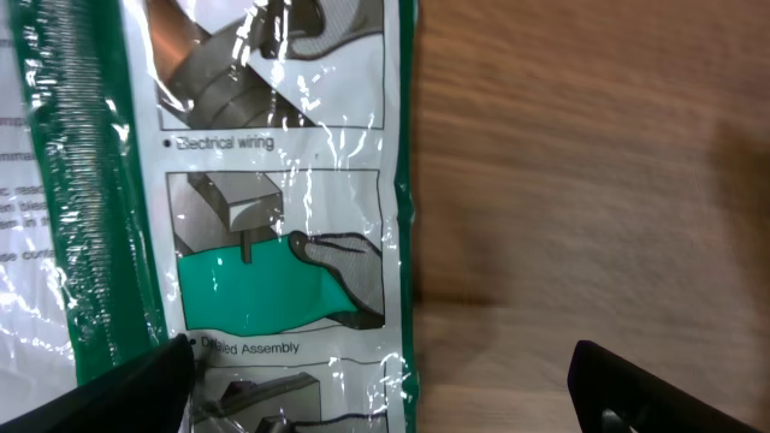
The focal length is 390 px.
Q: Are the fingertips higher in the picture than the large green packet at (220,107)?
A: no
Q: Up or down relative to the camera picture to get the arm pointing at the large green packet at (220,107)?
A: up
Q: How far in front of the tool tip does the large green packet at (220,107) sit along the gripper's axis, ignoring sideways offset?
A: 22 millimetres
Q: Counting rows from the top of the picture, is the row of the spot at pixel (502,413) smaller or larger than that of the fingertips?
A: larger
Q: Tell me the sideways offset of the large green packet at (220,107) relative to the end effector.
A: left: 38 millimetres
